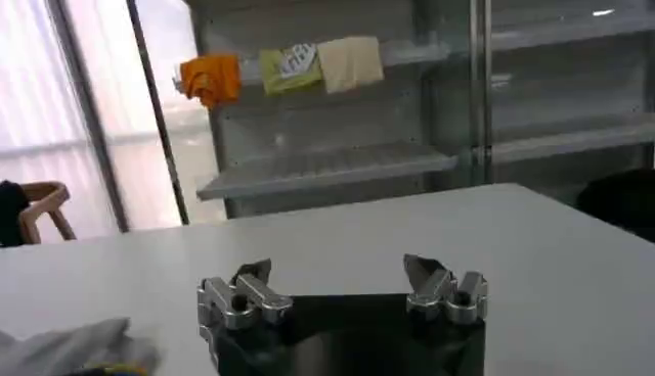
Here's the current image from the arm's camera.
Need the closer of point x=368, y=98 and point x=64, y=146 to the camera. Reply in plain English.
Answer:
Point x=368, y=98 is in front.
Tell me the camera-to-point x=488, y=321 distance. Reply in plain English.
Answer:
Maybe 0.29m.
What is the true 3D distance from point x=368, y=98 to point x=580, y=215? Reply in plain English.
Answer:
That's roughly 1.10m.
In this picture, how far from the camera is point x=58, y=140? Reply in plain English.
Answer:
1.76m or so.
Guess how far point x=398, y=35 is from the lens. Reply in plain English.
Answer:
About 1.42m from the camera.
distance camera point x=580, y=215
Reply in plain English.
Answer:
Somewhere near 0.46m.
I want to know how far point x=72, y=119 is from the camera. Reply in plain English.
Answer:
1.73m or so.
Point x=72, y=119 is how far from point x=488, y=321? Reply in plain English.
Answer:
Looks like 2.12m.
